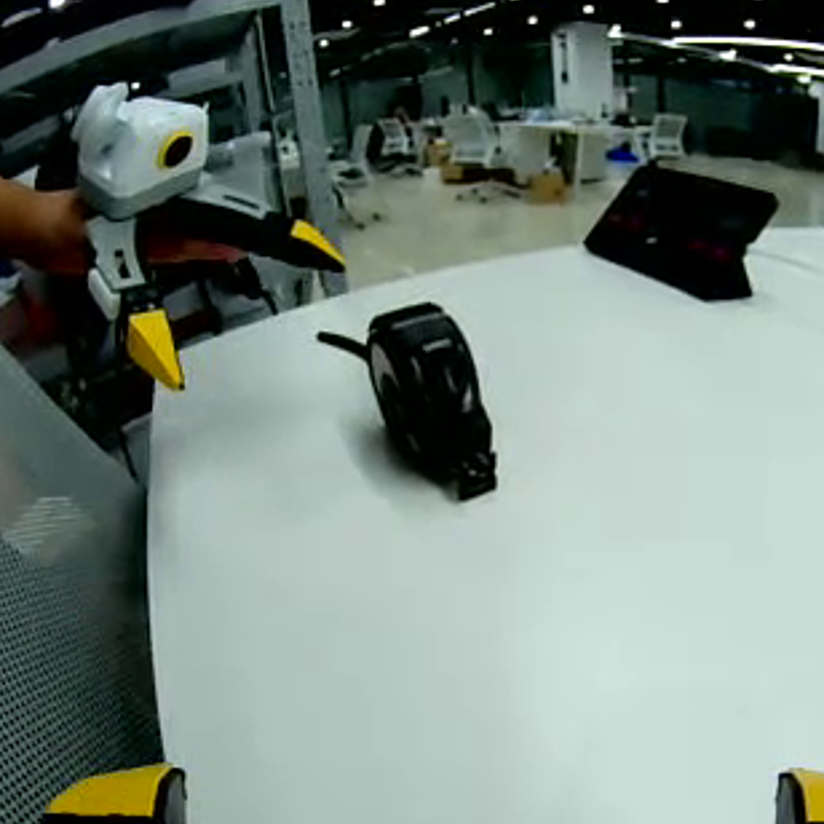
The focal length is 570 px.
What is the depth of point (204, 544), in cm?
29.5
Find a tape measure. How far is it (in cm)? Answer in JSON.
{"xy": [434, 394], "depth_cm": 29.6}
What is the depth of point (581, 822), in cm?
17.1
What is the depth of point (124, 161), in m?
0.233
